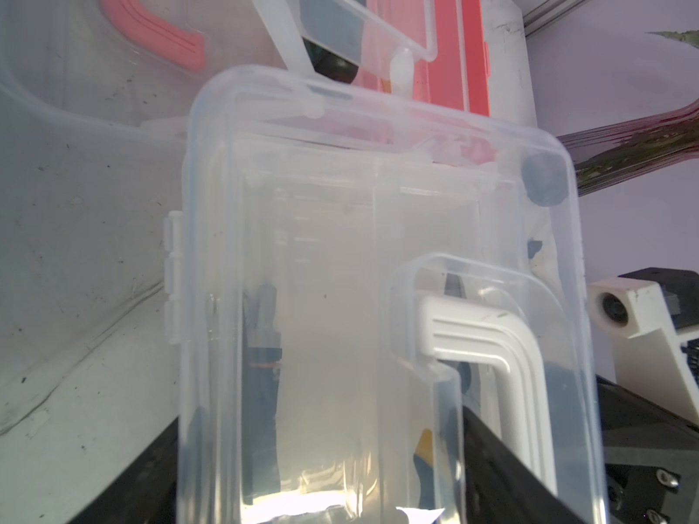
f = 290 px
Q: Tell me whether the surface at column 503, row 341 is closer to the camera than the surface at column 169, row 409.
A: yes
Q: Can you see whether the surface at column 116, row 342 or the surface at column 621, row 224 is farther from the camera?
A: the surface at column 621, row 224
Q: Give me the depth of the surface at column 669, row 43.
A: 50.1 cm
